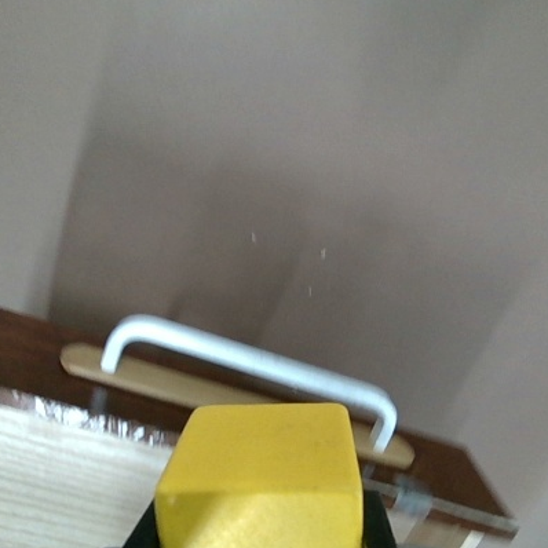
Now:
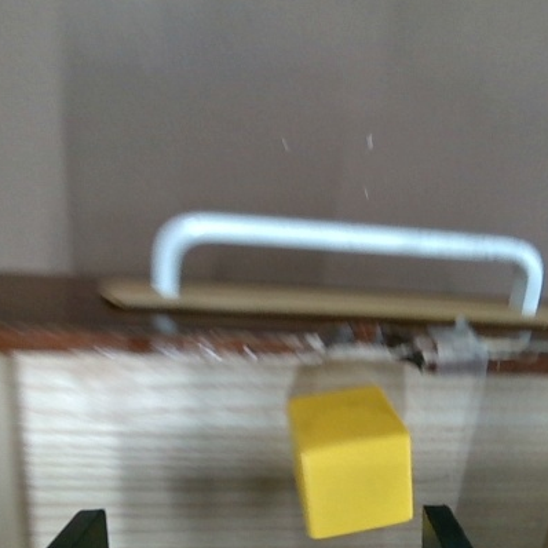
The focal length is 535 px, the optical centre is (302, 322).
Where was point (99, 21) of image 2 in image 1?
[127, 104]
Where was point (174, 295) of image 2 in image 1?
[112, 376]
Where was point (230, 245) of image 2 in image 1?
[187, 301]
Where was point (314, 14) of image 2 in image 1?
[303, 146]
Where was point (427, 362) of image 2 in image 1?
hidden
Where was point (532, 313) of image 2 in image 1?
[381, 450]
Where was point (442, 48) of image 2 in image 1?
[400, 199]
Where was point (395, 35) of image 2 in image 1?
[365, 179]
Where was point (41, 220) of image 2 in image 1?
[36, 241]
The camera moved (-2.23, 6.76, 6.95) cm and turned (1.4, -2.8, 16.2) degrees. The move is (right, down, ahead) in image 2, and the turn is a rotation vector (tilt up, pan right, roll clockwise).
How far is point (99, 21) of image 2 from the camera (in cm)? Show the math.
Same point in image 1: (127, 104)
Lens distortion: small
Without the rotation = (127, 104) rotated by (-1.4, 2.8, -16.2) degrees = (106, 175)
Parallax in y = 175 - 21 = 154 px
Pixels from centre = 175 - 322 = -147 px
Depth = (focal length × move down - pixels from centre × move ahead) / parallax = (535 × 6.76 - (-147) × 6.95) / 154 = (3616.6 - (-1021.65)) / 154 = 4638.25 / 154 = 30.1 cm
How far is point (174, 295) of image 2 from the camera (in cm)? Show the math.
Same point in image 1: (112, 376)
Lens distortion: small
Without the rotation = (112, 376) rotated by (-1.4, 2.8, -16.2) degrees = (164, 435)
Parallax in y = 435 - 295 = 140 px
Pixels from centre = 435 - 322 = 113 px
Depth = (focal length × move down - pixels from centre × move ahead) / parallax = (535 × 6.76 - 113 × 6.95) / 140 = (3616.6 - 785.35) / 140 = 2831.25 / 140 = 20.2 cm
